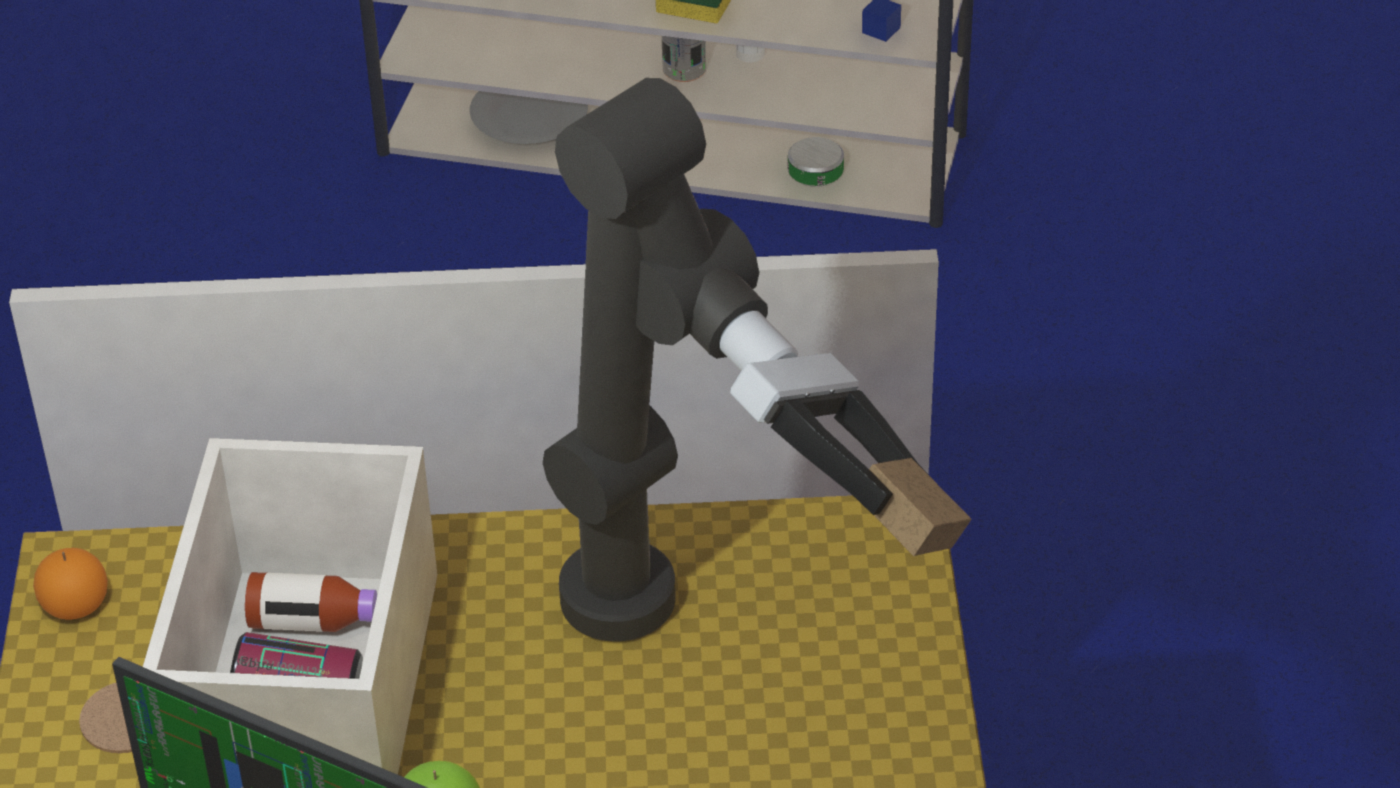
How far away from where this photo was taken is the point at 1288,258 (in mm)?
4314

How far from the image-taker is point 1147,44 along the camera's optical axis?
4710mm

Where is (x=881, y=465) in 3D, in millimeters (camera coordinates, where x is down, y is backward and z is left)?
(57, -2364, -146)

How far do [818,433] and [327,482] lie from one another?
1.926ft

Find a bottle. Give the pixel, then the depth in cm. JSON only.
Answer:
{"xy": [305, 602], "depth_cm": 274.6}

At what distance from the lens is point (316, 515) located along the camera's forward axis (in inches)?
109.35

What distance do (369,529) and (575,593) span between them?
0.20m

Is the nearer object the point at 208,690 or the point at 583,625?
the point at 208,690

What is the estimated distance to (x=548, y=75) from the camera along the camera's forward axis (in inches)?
174.06

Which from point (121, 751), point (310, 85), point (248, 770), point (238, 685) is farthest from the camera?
point (310, 85)

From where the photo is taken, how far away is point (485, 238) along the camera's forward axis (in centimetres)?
438.2

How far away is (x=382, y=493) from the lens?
275.1cm

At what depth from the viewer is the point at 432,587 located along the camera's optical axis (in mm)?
2810

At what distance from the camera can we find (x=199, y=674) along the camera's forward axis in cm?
251.9

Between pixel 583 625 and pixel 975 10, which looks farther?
pixel 975 10

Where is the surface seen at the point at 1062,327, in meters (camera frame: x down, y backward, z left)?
(-0.095, -4.211, -0.518)

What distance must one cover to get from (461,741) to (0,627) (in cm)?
132.8

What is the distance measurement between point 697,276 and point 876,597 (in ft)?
1.59
